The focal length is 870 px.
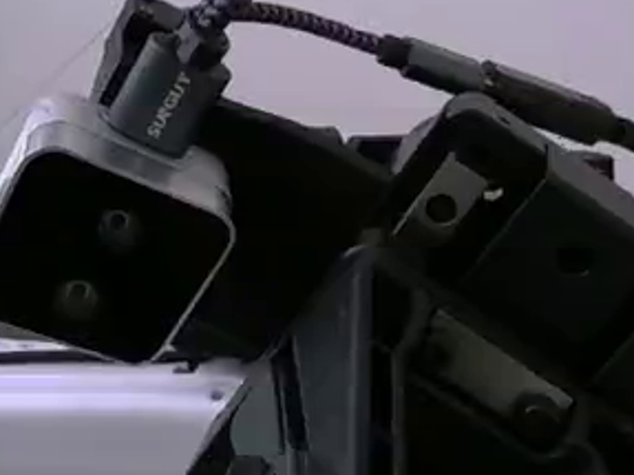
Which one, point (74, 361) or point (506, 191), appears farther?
point (74, 361)

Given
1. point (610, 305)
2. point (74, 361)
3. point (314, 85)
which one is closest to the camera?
point (610, 305)

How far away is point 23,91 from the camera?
0.814 meters

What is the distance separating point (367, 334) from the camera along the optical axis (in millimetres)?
140

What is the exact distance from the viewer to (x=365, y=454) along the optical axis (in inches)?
4.96

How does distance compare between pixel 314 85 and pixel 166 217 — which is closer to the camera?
pixel 166 217

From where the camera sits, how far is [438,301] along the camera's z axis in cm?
15.1

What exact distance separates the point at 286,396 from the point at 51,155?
5.9cm

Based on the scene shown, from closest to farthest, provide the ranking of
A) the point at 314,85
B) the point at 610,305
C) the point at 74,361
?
1. the point at 610,305
2. the point at 74,361
3. the point at 314,85

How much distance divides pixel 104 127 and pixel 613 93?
0.688 m

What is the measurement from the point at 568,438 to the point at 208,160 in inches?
3.26

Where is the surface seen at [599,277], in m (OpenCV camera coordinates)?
(0.050, 0.007, 0.156)

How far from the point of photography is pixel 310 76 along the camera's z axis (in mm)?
786

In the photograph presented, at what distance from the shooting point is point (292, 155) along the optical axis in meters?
0.177

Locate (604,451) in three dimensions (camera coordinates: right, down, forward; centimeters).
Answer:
(4.9, 3.6, 15.1)

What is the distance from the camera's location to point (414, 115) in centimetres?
78.6

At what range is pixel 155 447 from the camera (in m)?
0.291

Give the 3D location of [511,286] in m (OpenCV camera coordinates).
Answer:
(0.035, 0.009, 0.160)

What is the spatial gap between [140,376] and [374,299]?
175 millimetres

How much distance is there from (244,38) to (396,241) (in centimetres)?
64.9

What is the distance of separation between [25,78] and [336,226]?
2.314ft

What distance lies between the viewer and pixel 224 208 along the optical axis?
16.2cm
